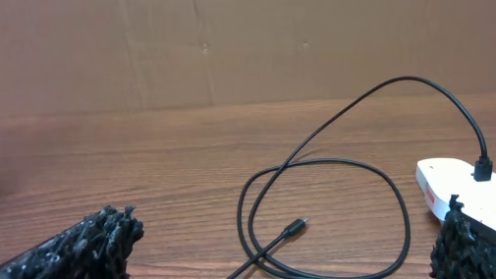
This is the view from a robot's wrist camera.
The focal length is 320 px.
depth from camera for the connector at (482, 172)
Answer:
about 28.5 cm
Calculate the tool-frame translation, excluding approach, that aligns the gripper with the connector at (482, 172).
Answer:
17.5 cm right and 9.9 cm down
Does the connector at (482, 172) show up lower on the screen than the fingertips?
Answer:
no
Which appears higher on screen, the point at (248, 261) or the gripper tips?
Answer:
the gripper tips
